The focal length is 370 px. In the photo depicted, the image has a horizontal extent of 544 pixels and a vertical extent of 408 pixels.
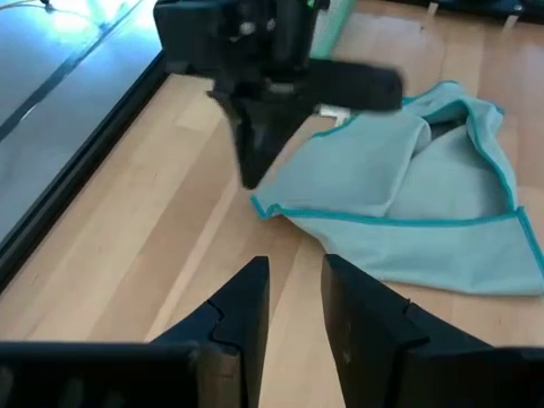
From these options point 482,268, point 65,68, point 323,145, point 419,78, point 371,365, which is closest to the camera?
point 371,365

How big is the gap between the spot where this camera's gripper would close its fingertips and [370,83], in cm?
13.7

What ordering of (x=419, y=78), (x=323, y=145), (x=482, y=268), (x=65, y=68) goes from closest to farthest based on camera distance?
(x=482, y=268)
(x=323, y=145)
(x=419, y=78)
(x=65, y=68)

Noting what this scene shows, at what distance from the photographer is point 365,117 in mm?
408

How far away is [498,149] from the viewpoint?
35.6 cm

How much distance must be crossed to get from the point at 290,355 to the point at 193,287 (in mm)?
103

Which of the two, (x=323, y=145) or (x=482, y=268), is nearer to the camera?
(x=482, y=268)

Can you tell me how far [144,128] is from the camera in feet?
1.439

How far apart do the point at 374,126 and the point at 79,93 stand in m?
1.835

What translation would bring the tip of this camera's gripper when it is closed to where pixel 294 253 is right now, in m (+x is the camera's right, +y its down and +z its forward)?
(0.014, 0.026, 0.234)

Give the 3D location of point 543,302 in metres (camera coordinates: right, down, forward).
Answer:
(0.228, 0.083, 0.312)

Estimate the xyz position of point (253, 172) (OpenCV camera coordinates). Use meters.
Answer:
(-0.015, -0.024, 0.287)

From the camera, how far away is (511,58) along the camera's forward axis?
49.9 centimetres

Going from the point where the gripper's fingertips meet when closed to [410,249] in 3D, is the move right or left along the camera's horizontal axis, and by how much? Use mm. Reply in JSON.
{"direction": "right", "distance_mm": 118}

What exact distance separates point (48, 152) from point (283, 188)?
1.610m

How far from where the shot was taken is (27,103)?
5.814ft

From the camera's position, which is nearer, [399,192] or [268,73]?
[268,73]

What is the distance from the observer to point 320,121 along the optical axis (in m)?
0.438

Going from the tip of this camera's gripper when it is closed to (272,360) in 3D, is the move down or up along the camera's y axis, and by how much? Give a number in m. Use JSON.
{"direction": "down", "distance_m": 0.105}

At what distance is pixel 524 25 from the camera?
54.0 cm

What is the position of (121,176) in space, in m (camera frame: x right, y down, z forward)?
(-0.166, -0.031, 0.399)

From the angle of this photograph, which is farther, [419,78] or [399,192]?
[419,78]

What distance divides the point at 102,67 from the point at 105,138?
1792 mm

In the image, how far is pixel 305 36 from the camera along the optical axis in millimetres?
221

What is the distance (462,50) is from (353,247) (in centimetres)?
36.1

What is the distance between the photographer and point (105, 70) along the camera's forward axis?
1900 mm

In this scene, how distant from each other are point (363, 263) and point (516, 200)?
0.502 feet
